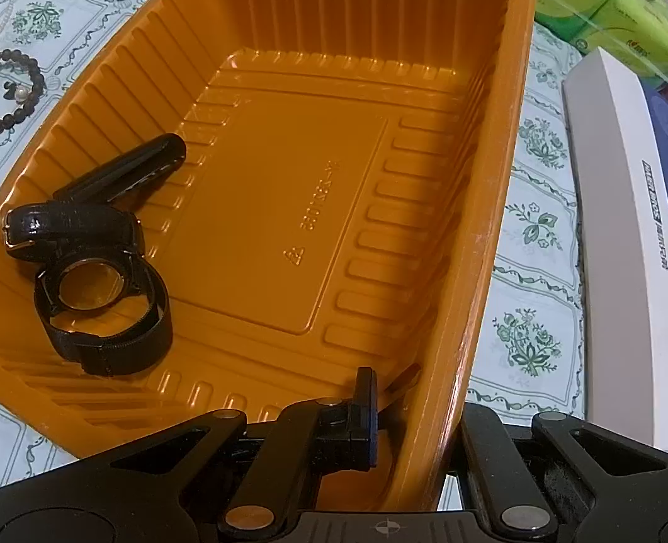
Q: Is it pixel 215,112 or pixel 594,85 that's farther from the camera?
A: Pixel 594,85.
Q: Does pixel 361,147 sit beyond the 10 cm mark from the camera? Write 1 for yes and 0 for no.
A: 1
Q: Which one's nearer, pixel 62,17 or pixel 569,11?
A: Pixel 62,17.
Q: How far back from the lens is pixel 112,316?
A: About 19.4 cm.
Q: How far from pixel 594,85 is pixel 112,316?
A: About 40.0 cm.
Q: In this image, is pixel 600,248 over 68 cm away from the camera? Write 1 for yes and 0 for no.
A: 0
Q: Can you estimate how far pixel 62,17 is from pixel 215,112?
A: About 15.4 cm.
